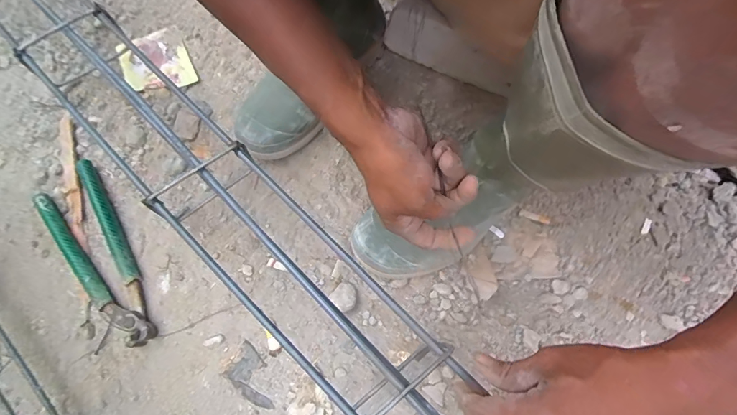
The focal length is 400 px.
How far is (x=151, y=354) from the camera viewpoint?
17.59 inches

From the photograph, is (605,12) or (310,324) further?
(310,324)

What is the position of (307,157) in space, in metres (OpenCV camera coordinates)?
(-0.081, -0.066, 0.536)

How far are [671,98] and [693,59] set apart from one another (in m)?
0.02

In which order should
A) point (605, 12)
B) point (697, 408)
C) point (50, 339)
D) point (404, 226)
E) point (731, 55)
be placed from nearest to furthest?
1. point (731, 55)
2. point (605, 12)
3. point (697, 408)
4. point (404, 226)
5. point (50, 339)

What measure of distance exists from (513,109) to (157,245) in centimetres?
43.2

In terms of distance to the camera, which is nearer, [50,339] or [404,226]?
[404,226]

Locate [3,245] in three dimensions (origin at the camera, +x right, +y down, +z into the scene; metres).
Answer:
(-0.444, 0.046, 0.490)

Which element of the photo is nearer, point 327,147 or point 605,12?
point 605,12

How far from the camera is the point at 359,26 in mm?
492

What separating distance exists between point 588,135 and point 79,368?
0.53m

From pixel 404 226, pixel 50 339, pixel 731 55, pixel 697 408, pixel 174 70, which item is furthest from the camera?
pixel 174 70

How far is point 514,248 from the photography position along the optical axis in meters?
0.47

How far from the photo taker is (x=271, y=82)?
20.40 inches

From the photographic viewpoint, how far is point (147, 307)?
0.46m

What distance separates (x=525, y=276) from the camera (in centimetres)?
46.9

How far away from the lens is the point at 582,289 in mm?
464

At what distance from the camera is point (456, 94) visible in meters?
0.55

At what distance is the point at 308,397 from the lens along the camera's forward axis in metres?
0.42

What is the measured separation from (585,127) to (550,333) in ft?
1.07

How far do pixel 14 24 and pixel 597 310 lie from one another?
0.90 m

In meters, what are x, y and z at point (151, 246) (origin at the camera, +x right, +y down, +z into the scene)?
(-0.265, 0.048, 0.492)

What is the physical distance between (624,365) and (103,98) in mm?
675
